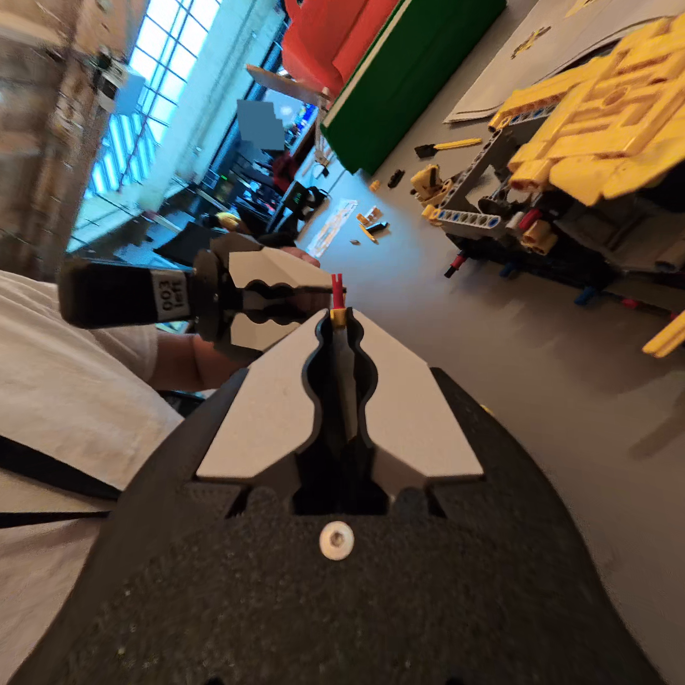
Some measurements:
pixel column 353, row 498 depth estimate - 0.18 metres
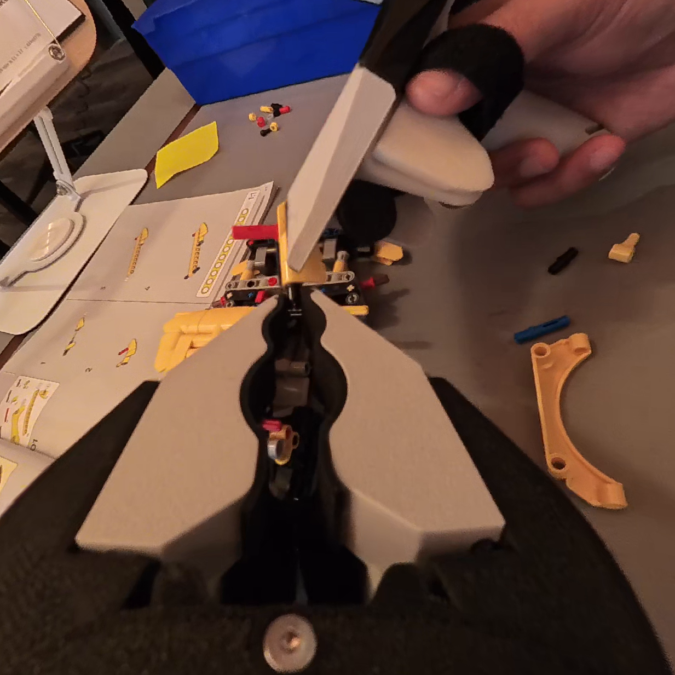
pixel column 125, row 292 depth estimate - 0.36 metres
